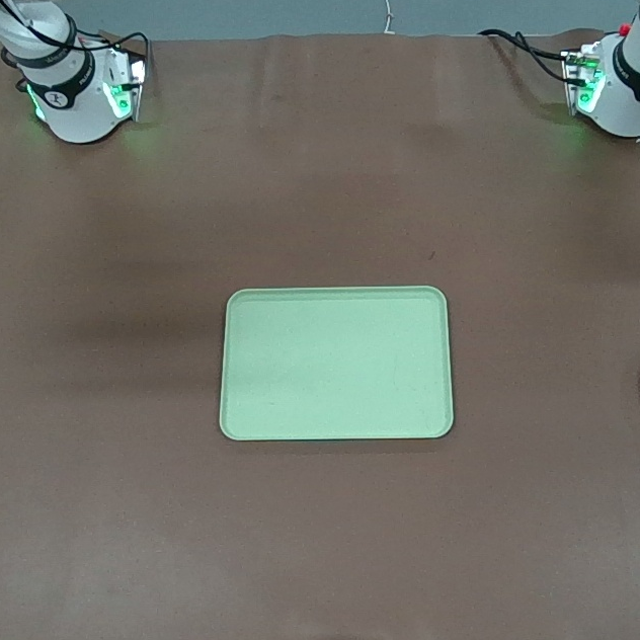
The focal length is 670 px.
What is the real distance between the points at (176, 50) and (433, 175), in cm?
60.7
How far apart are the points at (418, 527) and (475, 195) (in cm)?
61.3
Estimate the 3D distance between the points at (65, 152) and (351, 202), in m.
0.57
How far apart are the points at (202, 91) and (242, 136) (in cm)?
14.5
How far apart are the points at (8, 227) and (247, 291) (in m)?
0.47
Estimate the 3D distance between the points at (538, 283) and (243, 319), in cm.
52.4
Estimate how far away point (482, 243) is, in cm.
120.9
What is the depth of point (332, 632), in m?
0.98
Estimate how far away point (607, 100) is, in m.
1.25
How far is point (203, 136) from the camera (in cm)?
130.8
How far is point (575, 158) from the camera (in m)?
1.28
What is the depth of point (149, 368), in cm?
114.0
